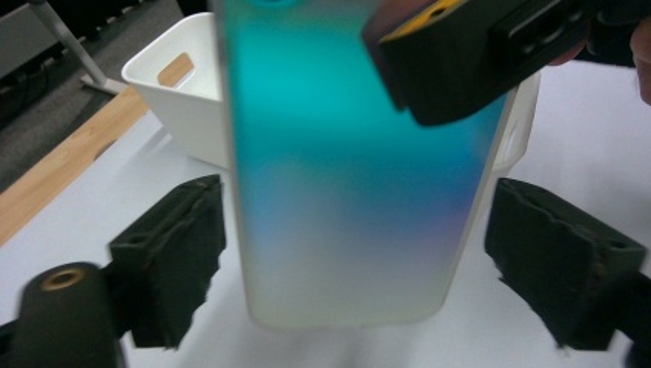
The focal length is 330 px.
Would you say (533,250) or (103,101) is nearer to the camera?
(533,250)

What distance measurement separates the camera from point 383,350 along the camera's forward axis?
7.91 inches

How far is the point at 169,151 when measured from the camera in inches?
12.93

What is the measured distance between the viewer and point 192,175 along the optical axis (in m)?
0.30

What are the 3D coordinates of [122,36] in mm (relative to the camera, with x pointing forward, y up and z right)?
(1898, 855, -1168)

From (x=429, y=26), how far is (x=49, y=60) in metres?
2.33

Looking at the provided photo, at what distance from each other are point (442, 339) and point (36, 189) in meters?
0.42

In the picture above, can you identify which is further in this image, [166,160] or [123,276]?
[166,160]

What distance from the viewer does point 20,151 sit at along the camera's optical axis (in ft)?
4.59

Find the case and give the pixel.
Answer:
(353,167)

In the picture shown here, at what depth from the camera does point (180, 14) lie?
1.98m

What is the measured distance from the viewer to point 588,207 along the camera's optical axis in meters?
0.24

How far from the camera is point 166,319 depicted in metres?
0.07

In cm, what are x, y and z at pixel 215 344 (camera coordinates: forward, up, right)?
(21.5, -10.3, -7.1)

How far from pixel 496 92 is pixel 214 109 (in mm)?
191

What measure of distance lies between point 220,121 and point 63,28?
1.62 meters

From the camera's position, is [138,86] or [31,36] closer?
[138,86]

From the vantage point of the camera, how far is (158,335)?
0.212ft
